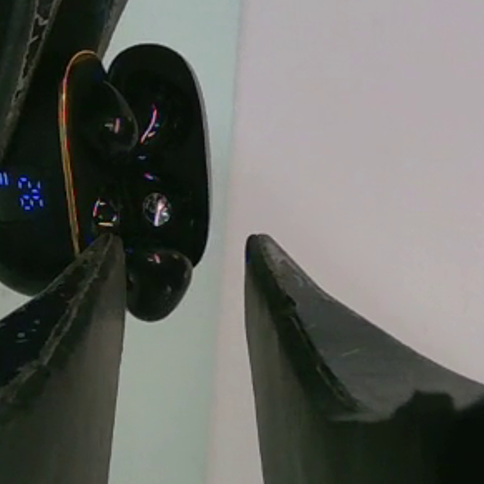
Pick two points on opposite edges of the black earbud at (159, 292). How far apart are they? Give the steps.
Actual size ≈ 1.6 cm
Endpoints: (159, 248), (159, 318)
Apparent size = 318 - 248 = 70 px
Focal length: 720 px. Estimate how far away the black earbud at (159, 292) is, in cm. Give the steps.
Distance from the camera = focal length · actual size / apparent size = 720 · 1.6 / 70 = 16.5 cm
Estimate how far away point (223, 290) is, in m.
0.812
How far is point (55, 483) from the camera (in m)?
0.084
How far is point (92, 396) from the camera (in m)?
0.112
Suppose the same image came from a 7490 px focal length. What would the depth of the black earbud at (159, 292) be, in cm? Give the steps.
Distance from the camera = focal length · actual size / apparent size = 7490 · 1.6 / 70 = 171.2 cm
